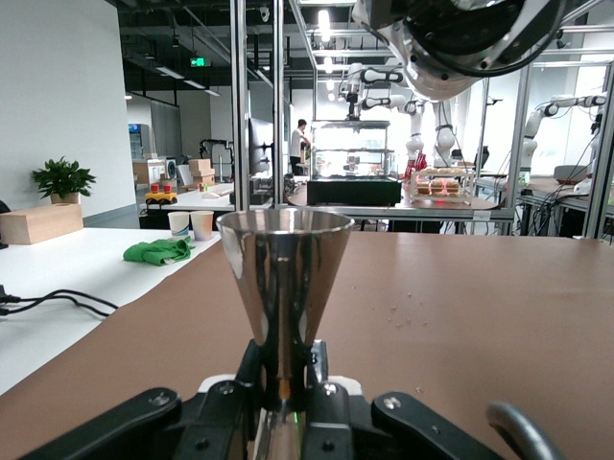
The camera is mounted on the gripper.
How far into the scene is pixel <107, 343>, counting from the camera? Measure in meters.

0.529

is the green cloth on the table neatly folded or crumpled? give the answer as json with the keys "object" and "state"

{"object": "green cloth", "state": "crumpled"}

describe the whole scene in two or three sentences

it looks like a robotics workspace, with a large brown-covered surface in front and a white table to the left holding a green cloth, paper cups and a plant in a box-like pot. several white robot arms and metal frames fill the background, and a person in a light top stands further back. in the foreground, a gripper holds a shiny metal jigger.

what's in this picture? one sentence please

a black gripper is holding a shiny metal double-ended jigger in front of a brown-covered table, with robot arms and metal frames in the room behind.

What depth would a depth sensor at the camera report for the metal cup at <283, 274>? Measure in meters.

0.114

